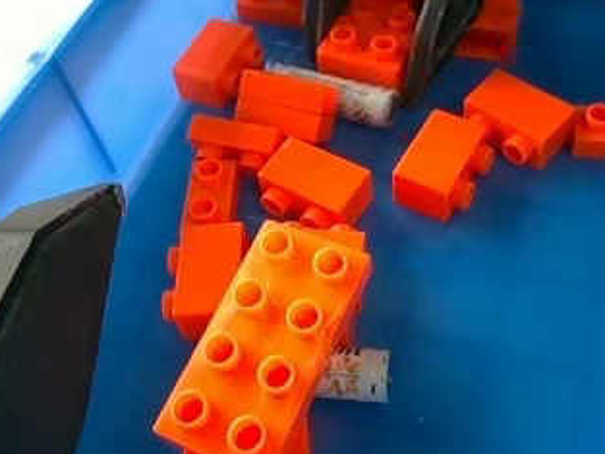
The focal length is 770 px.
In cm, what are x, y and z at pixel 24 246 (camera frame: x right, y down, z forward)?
(-2.8, 0.2, 7.6)

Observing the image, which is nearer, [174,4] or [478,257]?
[478,257]

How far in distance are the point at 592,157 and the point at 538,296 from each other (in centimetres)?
5.3

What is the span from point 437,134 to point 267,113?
0.180 feet

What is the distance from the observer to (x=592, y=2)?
0.27 m

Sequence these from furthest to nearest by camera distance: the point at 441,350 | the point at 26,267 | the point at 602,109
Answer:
the point at 602,109
the point at 441,350
the point at 26,267

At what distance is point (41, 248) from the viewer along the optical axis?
7.7 cm

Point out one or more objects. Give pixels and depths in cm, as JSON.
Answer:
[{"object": "big brick", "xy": [261, 354], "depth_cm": 18.1}, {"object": "battery", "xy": [345, 99], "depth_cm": 24.8}]

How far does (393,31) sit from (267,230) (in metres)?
0.10

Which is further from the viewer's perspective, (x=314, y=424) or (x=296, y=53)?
(x=296, y=53)

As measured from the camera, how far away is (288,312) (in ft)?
0.60

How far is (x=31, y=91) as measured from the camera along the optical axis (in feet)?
0.66

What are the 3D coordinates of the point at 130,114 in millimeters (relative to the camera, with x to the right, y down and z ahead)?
(-55, -36, 244)

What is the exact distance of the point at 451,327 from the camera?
0.21 metres

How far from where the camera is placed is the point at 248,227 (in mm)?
231

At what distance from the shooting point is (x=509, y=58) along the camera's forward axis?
26.0 centimetres

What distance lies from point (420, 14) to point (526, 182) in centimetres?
7.5

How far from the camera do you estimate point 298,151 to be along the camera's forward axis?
23.0cm
